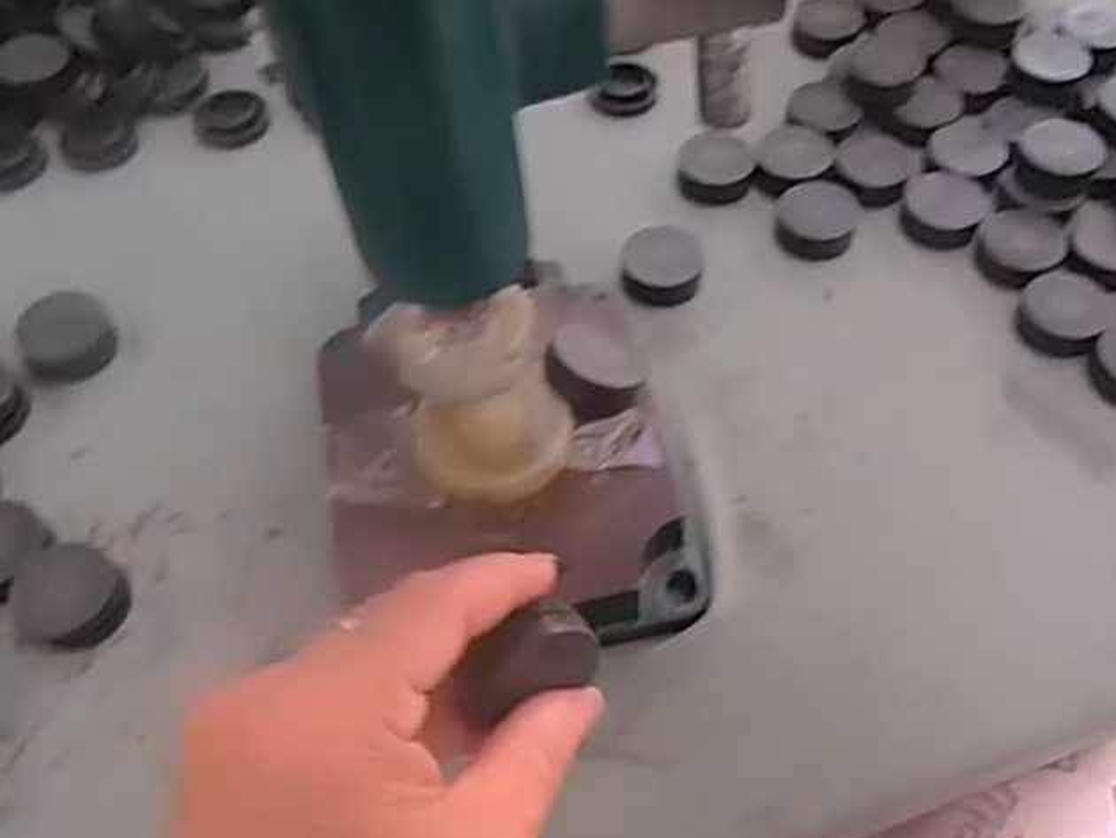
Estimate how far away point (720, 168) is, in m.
0.436
